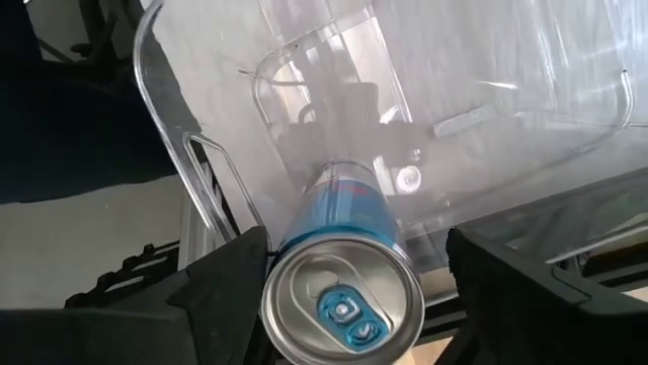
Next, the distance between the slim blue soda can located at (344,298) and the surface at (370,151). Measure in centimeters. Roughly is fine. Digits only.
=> 15
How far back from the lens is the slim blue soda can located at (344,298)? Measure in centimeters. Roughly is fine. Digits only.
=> 10
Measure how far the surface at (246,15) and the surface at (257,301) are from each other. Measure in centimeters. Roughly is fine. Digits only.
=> 19
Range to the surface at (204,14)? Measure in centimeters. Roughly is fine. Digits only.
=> 22
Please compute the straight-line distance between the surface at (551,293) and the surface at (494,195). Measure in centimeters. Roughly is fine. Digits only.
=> 19
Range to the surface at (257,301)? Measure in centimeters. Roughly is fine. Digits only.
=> 9
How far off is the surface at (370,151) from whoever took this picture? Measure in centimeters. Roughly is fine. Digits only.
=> 24
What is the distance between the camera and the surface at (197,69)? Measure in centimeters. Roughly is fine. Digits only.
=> 23
